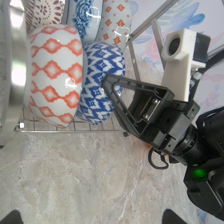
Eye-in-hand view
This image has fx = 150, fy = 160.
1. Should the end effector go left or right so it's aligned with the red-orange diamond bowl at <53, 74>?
Left.
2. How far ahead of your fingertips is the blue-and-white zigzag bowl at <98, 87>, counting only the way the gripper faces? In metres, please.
0.120 meters.
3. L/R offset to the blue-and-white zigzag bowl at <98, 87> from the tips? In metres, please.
Right: 0.008 meters.
